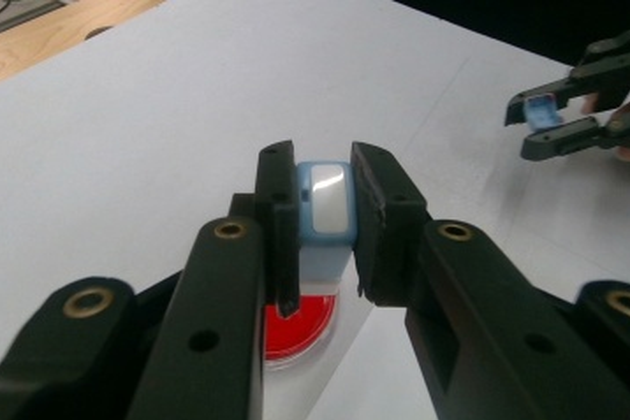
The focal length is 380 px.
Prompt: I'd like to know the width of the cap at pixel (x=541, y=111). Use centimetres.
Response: Roughly 1.9 centimetres

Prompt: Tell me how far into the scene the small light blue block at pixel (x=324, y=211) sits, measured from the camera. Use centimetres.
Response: Roughly 10.1 centimetres

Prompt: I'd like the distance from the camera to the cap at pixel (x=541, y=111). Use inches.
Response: Roughly 9.6 inches

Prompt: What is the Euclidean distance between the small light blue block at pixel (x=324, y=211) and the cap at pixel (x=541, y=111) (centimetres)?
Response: Roughly 21.8 centimetres

